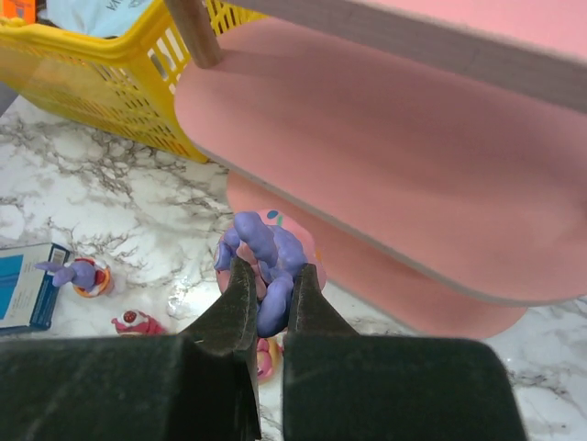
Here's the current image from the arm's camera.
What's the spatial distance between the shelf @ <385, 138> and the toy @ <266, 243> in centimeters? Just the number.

19

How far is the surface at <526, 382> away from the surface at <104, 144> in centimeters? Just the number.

68

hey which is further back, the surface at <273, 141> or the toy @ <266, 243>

surface at <273, 141>

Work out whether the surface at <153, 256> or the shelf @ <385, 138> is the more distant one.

surface at <153, 256>

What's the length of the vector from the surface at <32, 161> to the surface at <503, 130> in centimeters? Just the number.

70

